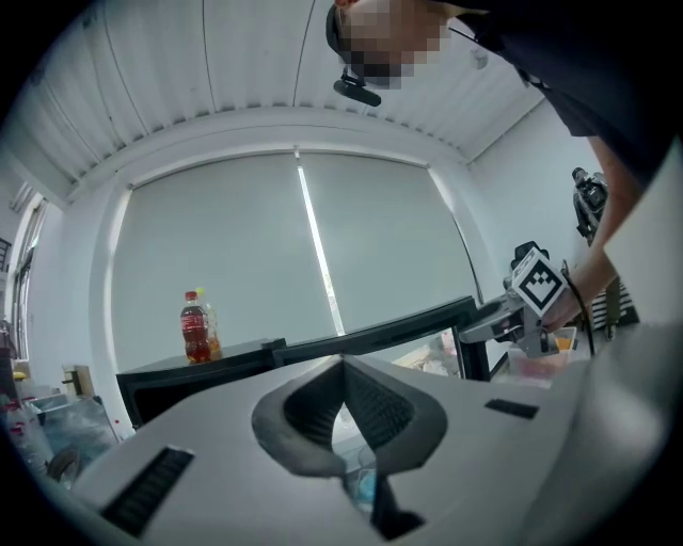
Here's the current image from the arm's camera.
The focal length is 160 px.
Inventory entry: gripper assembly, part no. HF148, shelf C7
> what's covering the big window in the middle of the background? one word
Blinds
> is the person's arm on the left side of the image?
No, on the right.
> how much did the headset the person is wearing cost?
Can't tell from a photo.
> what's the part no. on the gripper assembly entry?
The part number is HF148.
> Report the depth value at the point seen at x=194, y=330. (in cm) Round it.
29 centimetres
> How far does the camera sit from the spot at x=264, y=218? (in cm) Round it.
107 centimetres
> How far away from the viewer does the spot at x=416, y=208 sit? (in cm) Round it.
152 centimetres
